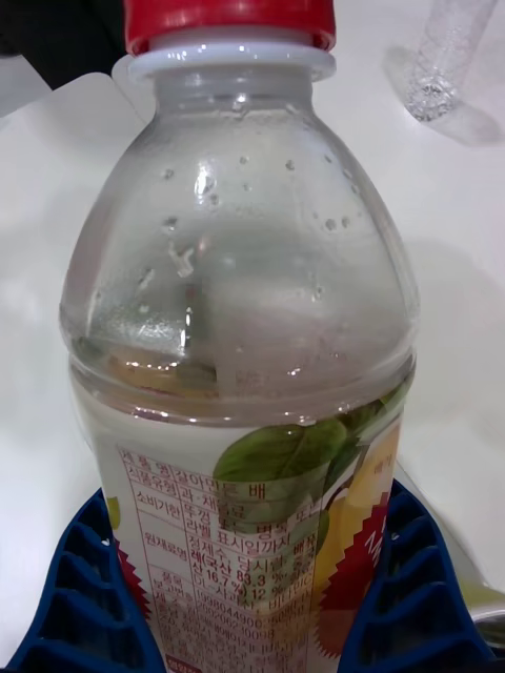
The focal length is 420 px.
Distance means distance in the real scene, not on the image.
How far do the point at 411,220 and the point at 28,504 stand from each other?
0.577 m

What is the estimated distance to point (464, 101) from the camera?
601 millimetres

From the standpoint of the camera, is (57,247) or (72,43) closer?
(57,247)

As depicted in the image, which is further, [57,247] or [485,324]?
[57,247]

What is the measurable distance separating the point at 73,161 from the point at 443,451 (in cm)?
63.1

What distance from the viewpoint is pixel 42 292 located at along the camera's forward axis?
1.780ft

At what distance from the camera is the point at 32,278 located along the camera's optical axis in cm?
55.1

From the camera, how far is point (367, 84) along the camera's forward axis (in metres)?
0.622

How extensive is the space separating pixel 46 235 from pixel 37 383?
21.2 cm

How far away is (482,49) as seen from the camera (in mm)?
637

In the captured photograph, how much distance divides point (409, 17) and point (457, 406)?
2.074 ft

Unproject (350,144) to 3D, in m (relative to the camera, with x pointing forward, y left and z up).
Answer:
(0.587, -0.147, 0.279)

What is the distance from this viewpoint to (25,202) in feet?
1.943

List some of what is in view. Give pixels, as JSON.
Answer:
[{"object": "red cap", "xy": [230, 21]}]

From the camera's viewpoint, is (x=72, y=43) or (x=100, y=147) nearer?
(x=100, y=147)

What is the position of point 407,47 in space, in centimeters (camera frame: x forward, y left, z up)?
(64.1, -25.1, 45.9)

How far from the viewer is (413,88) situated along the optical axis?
588mm

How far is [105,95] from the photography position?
646 millimetres
